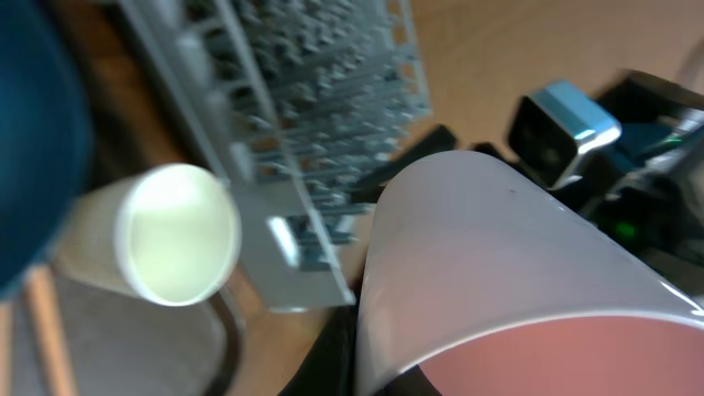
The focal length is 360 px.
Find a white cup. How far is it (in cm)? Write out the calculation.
Position in the image: (150, 241)
Edges: (134, 296), (170, 164)
Size in pixels = sqrt((170 - 134)^2 + (296 - 164)^2) = 137 px
True size ≈ 6.9 cm
Depth = focal length * true size / size in pixels = 360 * 6.9 / 137 = 18.1 cm
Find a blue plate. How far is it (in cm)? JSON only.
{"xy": [45, 124], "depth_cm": 18.1}
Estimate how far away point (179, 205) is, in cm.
19.5
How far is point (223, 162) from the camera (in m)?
0.283
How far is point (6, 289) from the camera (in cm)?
15.2
